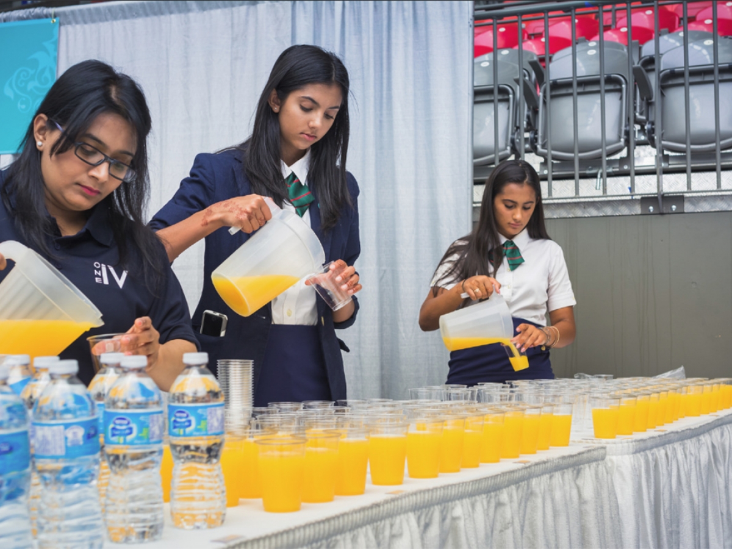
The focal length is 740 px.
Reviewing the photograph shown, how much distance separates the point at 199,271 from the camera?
13.2 ft

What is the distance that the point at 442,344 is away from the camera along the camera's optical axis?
372cm

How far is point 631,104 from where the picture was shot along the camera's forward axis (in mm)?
4100

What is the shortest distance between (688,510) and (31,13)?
14.3 ft

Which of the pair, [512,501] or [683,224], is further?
[683,224]

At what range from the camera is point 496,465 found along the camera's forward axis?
1.54 metres

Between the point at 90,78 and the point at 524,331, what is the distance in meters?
1.66

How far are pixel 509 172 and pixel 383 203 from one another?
105 cm

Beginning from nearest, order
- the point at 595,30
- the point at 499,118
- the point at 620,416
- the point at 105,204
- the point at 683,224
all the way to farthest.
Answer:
the point at 105,204 < the point at 620,416 < the point at 683,224 < the point at 499,118 < the point at 595,30

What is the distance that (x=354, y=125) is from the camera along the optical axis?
3.88 meters

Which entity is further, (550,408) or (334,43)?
(334,43)

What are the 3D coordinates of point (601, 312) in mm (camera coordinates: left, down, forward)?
(-1262, 205, 4000)

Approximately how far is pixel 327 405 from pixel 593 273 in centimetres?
279

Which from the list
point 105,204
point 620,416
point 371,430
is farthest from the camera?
point 620,416

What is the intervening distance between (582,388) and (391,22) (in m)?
2.39

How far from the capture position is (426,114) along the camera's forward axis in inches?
150

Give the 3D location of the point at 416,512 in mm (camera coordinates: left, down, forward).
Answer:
(-87, 406, 1266)

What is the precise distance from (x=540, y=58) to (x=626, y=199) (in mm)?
2187

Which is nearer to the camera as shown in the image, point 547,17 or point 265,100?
point 265,100

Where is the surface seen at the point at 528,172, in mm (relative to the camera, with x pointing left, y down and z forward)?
(-635, -397, 2907)

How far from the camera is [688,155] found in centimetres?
412

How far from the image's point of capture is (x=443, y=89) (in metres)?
3.77

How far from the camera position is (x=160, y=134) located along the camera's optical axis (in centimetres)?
420
